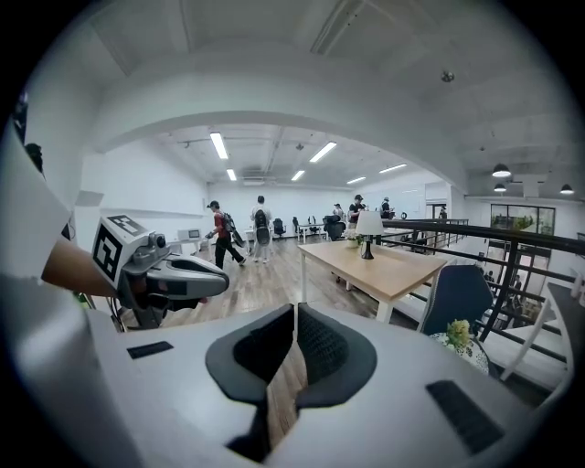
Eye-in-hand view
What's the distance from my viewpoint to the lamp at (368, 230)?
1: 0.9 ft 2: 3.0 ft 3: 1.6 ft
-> 2
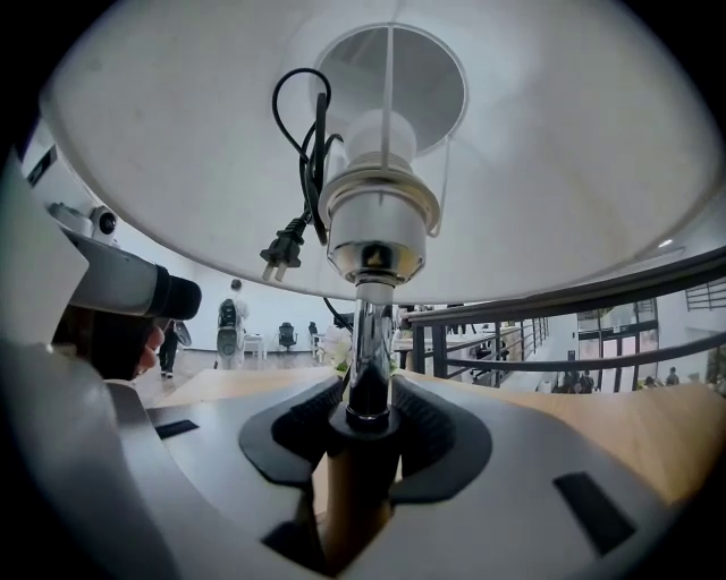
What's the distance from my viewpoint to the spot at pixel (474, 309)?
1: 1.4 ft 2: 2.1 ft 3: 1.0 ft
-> 2
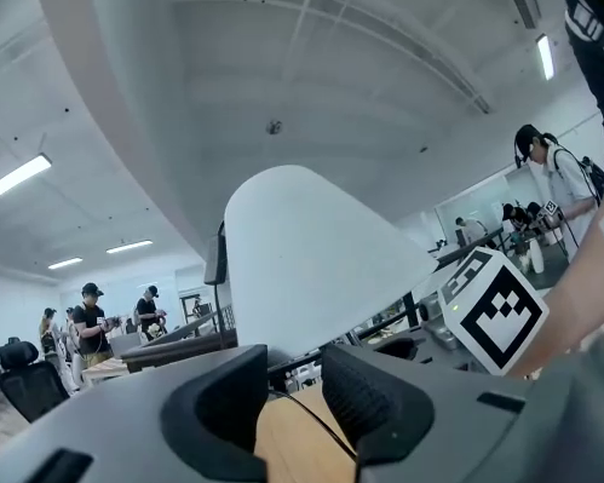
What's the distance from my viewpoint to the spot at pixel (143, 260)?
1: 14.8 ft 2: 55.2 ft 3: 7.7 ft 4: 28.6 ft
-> 1
